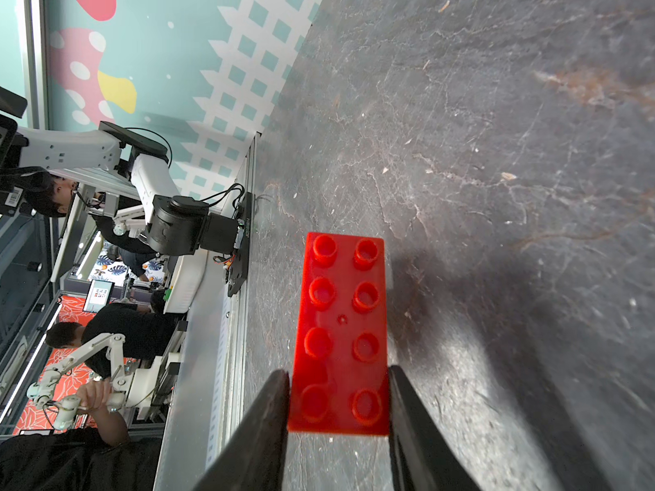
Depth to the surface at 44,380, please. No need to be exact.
831 mm
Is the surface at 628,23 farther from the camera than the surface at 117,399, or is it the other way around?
the surface at 117,399
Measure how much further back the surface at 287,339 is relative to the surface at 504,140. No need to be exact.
139 mm
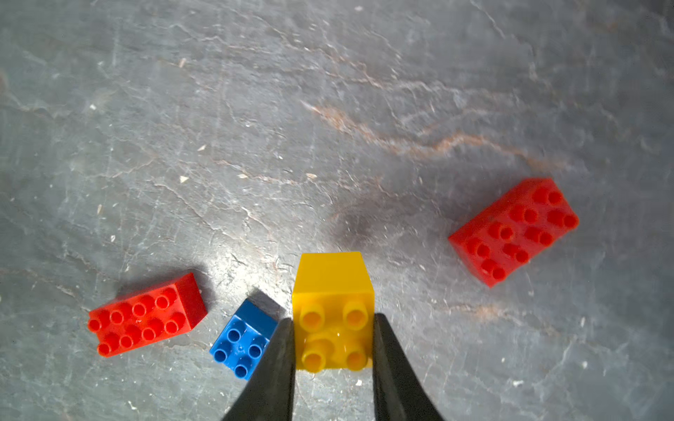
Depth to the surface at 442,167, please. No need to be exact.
158 mm
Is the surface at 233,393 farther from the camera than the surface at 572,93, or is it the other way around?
the surface at 233,393
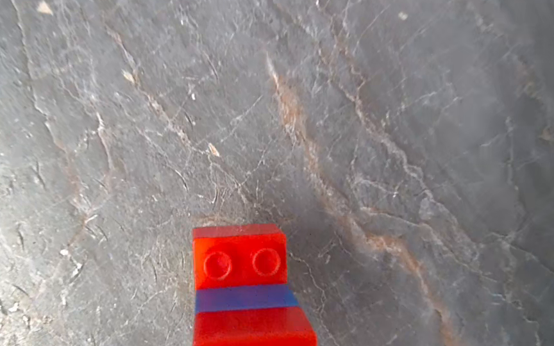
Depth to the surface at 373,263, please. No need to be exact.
214 mm
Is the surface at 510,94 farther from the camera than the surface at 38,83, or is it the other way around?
the surface at 510,94
